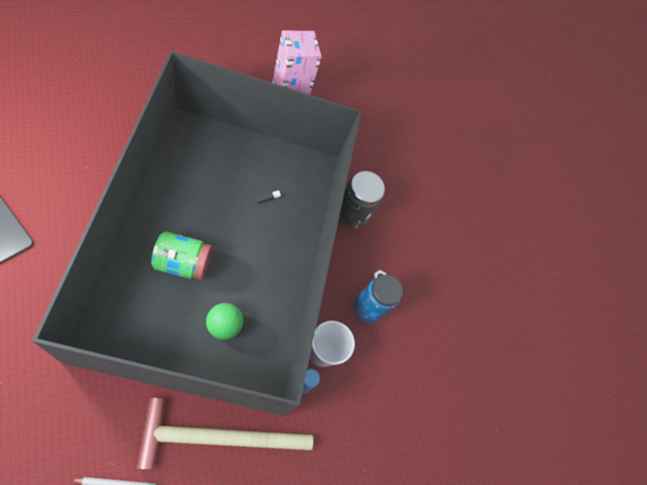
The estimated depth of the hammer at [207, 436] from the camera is 83 cm.
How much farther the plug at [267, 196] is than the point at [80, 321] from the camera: 19 cm.
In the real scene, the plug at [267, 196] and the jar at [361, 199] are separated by 21 cm, point to point.
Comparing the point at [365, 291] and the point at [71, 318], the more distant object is the point at [365, 291].
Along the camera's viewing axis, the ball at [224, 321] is 88 cm out.
